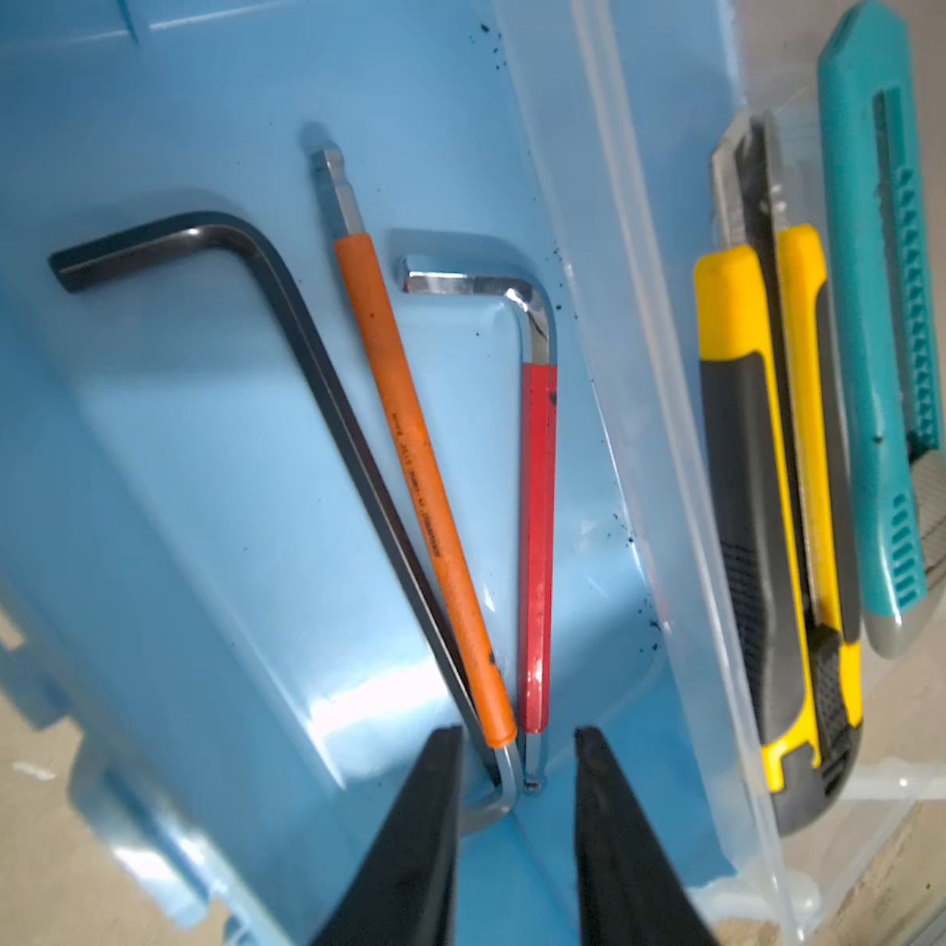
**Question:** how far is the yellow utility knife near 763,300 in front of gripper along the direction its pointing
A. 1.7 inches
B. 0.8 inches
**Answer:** A

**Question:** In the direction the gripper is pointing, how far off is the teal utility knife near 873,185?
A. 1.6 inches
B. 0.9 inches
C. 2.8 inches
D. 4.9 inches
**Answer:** C

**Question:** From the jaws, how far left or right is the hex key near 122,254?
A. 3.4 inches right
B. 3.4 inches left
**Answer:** B

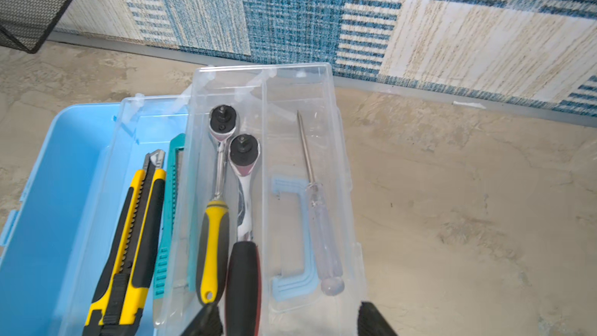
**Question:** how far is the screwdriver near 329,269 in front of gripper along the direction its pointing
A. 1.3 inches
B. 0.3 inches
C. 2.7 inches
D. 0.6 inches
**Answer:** C

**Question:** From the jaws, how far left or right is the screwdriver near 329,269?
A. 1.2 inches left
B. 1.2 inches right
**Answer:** B

